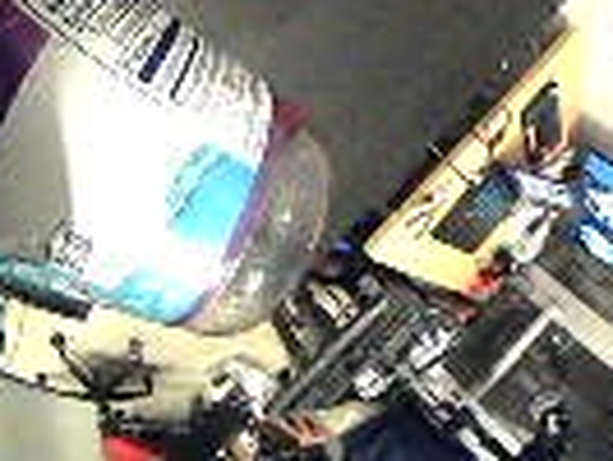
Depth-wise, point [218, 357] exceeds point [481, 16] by 2.25 meters.
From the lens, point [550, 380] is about 1.77 meters away.
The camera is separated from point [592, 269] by 1.66 meters.
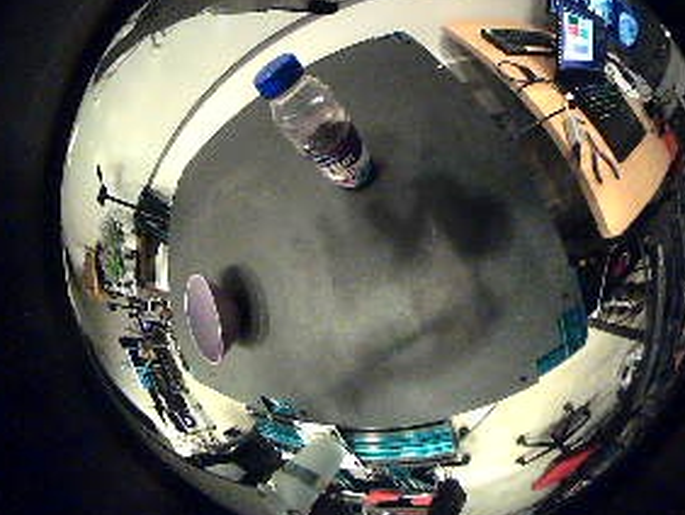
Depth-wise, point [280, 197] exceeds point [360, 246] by 0.08 meters.
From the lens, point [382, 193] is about 0.25 meters away.
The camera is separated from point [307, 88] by 0.11 meters.
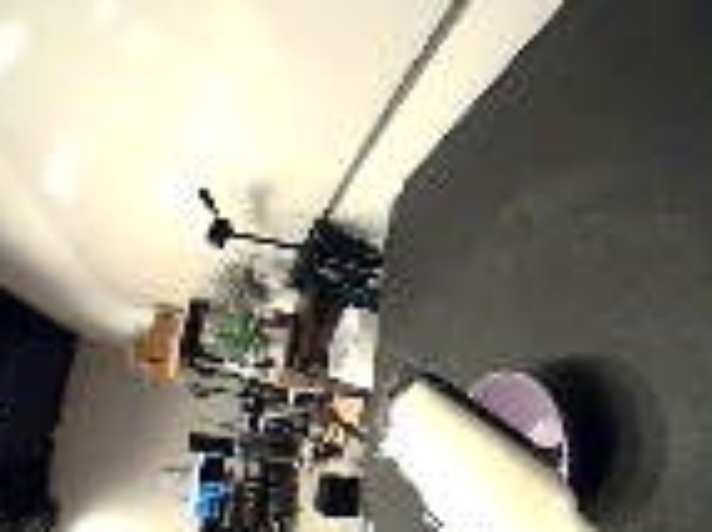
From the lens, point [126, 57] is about 0.77 meters away.
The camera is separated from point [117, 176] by 1.26 meters.
